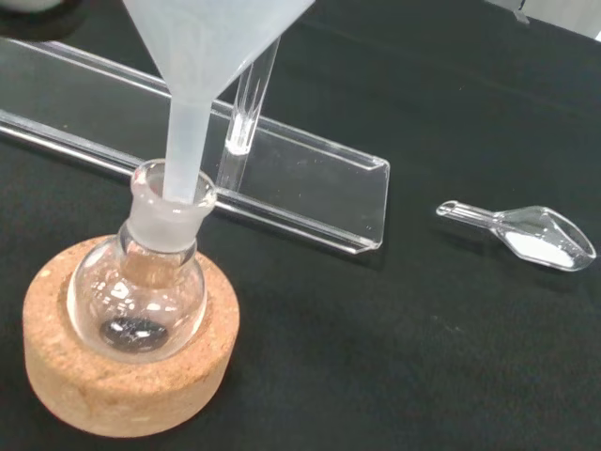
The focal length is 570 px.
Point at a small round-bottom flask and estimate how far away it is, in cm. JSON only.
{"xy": [136, 296], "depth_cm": 20.0}
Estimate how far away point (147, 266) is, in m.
0.196
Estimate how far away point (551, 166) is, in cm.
48.9
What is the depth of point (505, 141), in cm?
50.0
